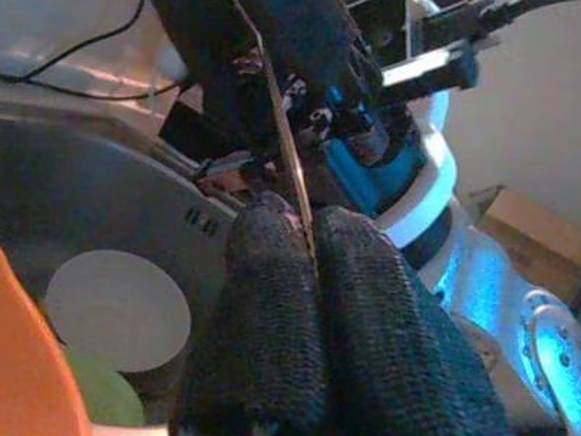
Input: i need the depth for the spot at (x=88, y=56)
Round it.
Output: 75 cm
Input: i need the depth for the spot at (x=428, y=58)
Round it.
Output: 18 cm
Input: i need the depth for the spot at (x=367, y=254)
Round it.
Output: 8 cm
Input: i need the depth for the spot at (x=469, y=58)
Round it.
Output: 18 cm
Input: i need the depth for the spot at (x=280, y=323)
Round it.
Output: 6 cm
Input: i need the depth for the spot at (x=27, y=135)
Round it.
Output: 58 cm
